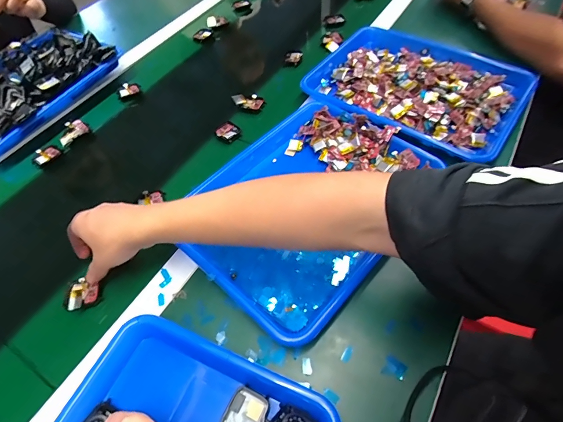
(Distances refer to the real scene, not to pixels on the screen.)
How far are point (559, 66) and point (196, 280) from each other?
0.669 m

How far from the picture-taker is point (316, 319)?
1.243 feet

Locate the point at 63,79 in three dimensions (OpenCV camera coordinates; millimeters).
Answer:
(-400, -242, 628)

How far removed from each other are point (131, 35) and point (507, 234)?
4.626 feet

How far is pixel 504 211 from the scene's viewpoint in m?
0.237

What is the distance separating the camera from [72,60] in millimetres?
665

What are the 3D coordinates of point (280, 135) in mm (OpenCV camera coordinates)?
(-2, -123, 555)

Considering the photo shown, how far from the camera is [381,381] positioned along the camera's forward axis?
0.349m

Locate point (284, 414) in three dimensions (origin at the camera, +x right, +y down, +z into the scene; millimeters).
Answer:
(3, 190, 319)

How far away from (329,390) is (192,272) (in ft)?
0.673

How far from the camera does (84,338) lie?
0.423m

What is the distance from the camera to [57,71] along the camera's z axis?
62.6cm

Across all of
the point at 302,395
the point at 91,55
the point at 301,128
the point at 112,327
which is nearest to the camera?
the point at 302,395

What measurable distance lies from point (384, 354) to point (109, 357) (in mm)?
294

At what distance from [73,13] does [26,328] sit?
2.875 feet

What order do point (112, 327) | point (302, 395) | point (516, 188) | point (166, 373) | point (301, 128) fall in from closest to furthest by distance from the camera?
point (516, 188) → point (302, 395) → point (166, 373) → point (112, 327) → point (301, 128)

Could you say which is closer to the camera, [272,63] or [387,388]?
[387,388]

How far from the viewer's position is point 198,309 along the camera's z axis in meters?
0.405

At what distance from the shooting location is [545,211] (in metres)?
0.223

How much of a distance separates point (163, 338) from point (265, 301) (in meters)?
0.118

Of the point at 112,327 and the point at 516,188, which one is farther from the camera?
the point at 112,327

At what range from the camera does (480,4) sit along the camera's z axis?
2.168 ft

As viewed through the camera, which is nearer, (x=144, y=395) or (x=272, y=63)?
(x=144, y=395)
